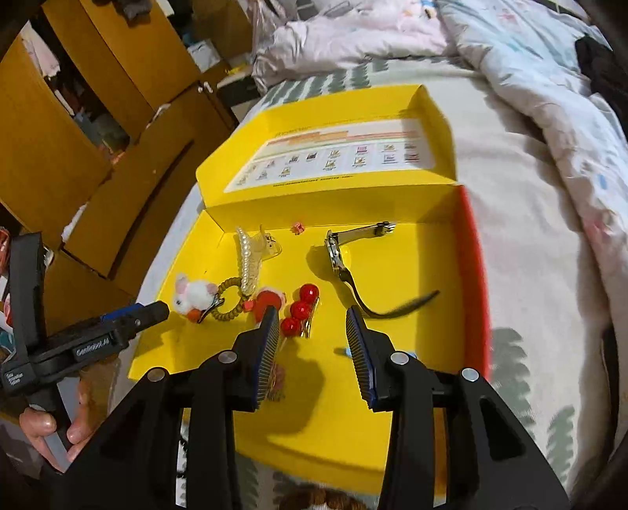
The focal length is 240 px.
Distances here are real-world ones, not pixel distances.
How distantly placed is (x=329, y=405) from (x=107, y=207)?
94.2cm

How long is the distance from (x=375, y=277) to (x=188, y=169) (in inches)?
45.28

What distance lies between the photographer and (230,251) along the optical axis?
1.076 ft

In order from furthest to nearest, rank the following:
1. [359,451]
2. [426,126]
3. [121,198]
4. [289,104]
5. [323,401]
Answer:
[121,198] → [289,104] → [426,126] → [323,401] → [359,451]

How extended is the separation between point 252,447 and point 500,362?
22.1 centimetres

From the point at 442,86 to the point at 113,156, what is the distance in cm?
134.4

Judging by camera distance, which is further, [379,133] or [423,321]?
[379,133]

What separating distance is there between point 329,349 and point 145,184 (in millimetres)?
986

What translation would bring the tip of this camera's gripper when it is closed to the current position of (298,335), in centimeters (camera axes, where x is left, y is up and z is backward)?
(1.2, -4.1, -8.7)

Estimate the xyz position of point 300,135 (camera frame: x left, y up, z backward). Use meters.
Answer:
(0.018, 0.206, -0.396)

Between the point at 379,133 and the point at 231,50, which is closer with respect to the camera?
the point at 379,133

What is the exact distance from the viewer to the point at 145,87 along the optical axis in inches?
32.03

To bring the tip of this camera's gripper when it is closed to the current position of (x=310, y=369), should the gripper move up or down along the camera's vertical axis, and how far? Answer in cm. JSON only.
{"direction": "down", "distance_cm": 6.5}

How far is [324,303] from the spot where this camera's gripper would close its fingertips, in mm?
103

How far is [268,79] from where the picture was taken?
73.1 centimetres

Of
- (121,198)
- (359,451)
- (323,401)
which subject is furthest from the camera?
(121,198)

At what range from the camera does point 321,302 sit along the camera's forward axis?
0.232 meters

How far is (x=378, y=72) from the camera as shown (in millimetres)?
482

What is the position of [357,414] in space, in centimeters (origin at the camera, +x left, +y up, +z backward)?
(-3.7, -12.8, -15.8)

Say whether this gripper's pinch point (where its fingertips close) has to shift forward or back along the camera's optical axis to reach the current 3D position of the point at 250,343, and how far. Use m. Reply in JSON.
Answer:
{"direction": "back", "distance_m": 0.044}

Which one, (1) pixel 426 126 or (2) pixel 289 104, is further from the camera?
(2) pixel 289 104

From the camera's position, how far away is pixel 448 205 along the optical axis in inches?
8.58

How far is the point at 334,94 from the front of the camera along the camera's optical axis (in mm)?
389

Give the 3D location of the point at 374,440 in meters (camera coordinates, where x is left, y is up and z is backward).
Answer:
(-0.049, -0.145, -0.141)

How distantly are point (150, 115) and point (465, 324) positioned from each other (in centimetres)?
142.0

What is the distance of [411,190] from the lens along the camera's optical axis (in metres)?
0.220

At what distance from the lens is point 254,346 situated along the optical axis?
83mm
